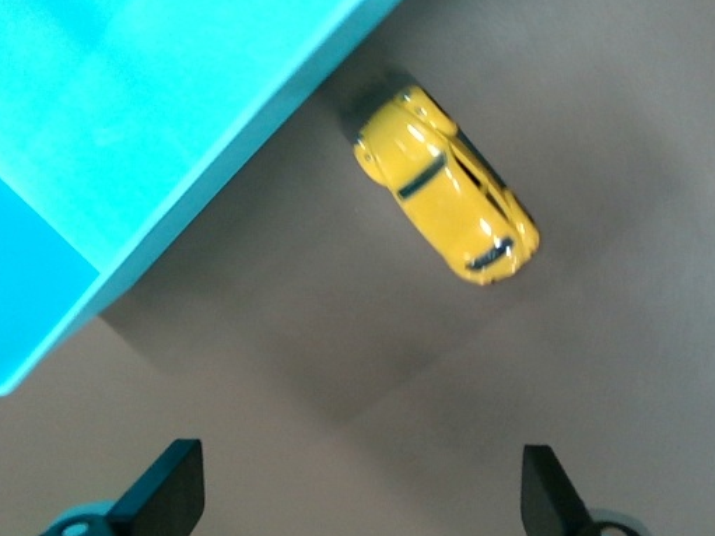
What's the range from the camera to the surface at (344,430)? 14.0 inches
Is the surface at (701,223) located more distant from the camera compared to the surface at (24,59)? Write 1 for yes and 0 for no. 0
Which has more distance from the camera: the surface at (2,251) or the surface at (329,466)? The surface at (329,466)
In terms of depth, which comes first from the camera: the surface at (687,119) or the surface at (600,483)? The surface at (687,119)
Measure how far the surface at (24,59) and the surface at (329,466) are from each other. 12.0 inches
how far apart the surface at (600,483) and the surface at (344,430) 6.5 inches
